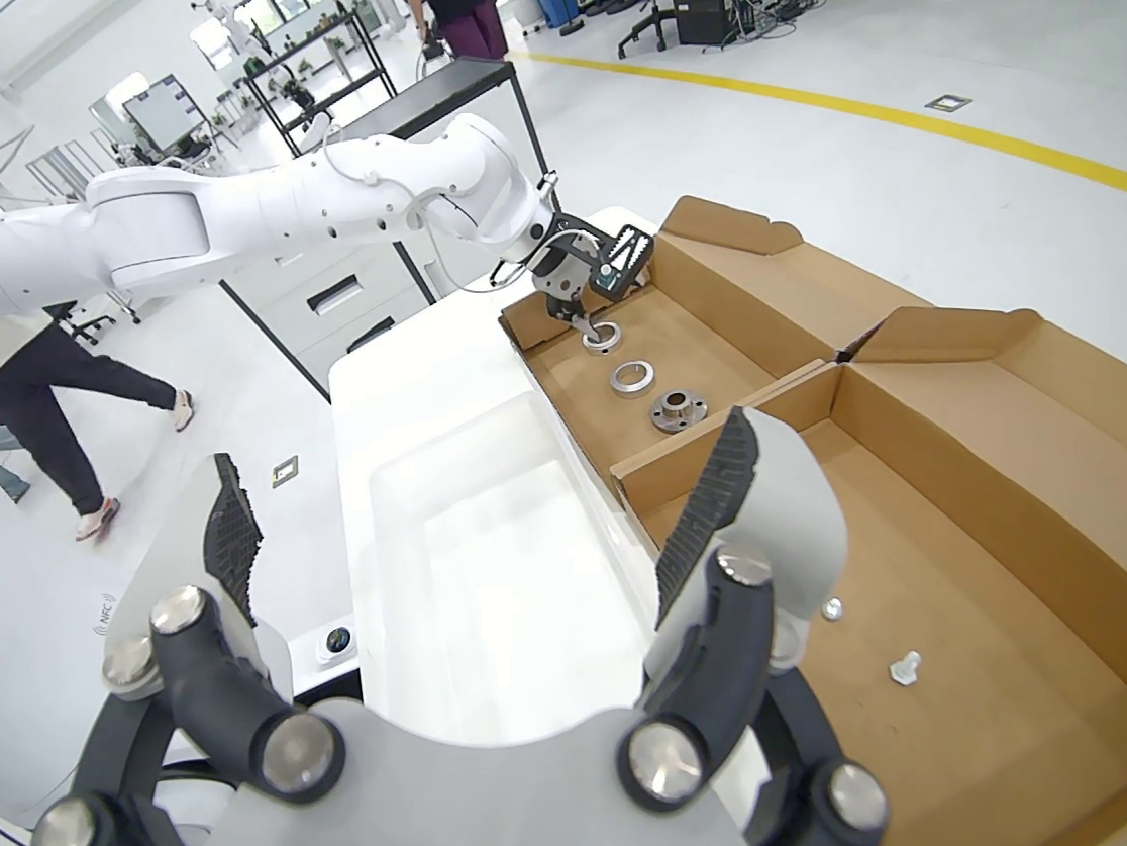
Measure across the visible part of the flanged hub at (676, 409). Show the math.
Real size ≈ 5.6 cm
Opposite edges: (652, 422), (701, 398)
Size in the image = √((701 − 652)² + (422 − 398)²) = 55 px
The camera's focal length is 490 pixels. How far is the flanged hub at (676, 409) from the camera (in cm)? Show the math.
Distance from the camera = focal length × real size ÷ size in the image = 490 × 5.6 ÷ 55 = 49.9 cm
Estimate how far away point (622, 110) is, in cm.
280.0
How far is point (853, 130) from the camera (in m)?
1.813
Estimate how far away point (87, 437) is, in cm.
282.3
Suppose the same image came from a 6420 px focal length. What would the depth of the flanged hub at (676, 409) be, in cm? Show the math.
Distance from the camera = focal length × real size ÷ size in the image = 6420 × 5.6 ÷ 55 = 653.7 cm
